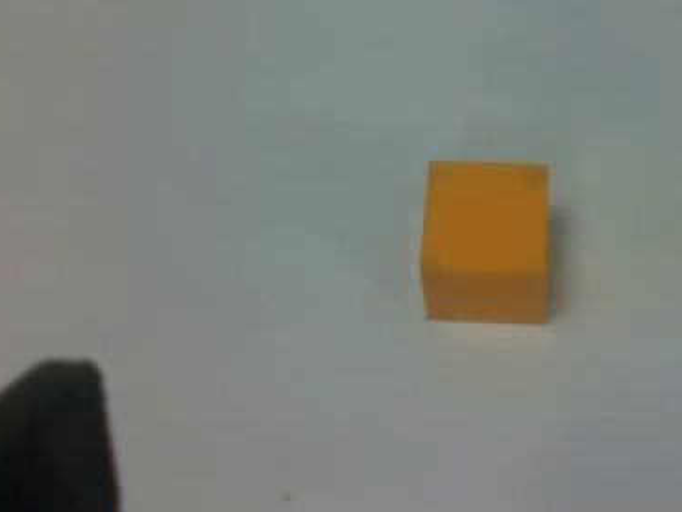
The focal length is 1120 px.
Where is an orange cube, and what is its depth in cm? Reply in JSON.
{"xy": [485, 241], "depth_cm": 35.7}
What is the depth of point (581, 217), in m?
0.41
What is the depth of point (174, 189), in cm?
41.7
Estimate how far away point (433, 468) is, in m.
0.35
